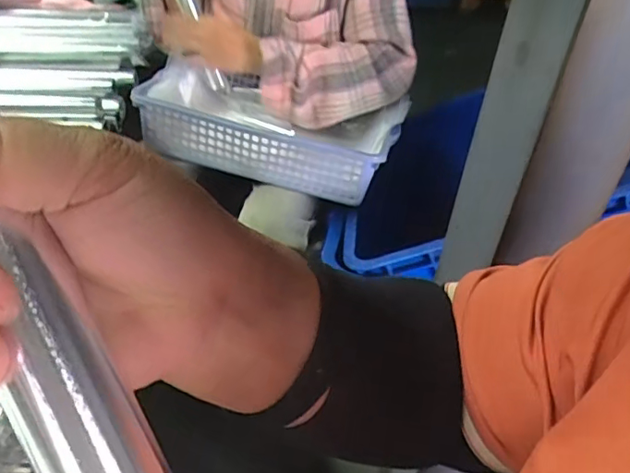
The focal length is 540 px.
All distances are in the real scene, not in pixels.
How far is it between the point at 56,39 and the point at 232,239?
0.892 metres

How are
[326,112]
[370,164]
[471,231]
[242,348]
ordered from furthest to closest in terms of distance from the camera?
[326,112], [370,164], [471,231], [242,348]

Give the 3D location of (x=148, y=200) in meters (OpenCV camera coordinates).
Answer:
(-0.046, -0.010, 0.151)

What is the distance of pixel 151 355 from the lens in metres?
0.164

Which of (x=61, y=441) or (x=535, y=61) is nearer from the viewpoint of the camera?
(x=61, y=441)

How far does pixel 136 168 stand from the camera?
5.90 inches

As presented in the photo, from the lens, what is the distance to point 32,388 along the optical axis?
14.0 cm

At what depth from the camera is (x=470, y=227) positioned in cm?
45.0

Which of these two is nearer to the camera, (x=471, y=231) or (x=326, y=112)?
(x=471, y=231)

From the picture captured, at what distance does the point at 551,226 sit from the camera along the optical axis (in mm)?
383

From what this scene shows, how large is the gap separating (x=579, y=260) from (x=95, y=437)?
0.219 m

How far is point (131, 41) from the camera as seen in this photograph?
877 mm

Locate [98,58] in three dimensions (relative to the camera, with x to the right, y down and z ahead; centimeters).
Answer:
(-34.5, -28.3, 86.7)

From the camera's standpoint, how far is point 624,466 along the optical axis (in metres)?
0.191

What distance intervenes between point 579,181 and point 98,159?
318 millimetres

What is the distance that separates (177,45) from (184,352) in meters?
0.747

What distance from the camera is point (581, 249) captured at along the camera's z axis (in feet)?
0.863

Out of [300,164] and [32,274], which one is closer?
[32,274]

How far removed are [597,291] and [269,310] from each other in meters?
0.143

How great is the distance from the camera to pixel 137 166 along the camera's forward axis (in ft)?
0.493

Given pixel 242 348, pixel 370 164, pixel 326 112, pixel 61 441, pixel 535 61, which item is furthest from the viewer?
pixel 326 112

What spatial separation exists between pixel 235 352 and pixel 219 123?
582 millimetres

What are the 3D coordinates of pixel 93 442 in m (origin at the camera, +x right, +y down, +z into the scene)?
(-0.058, 0.054, 0.142)
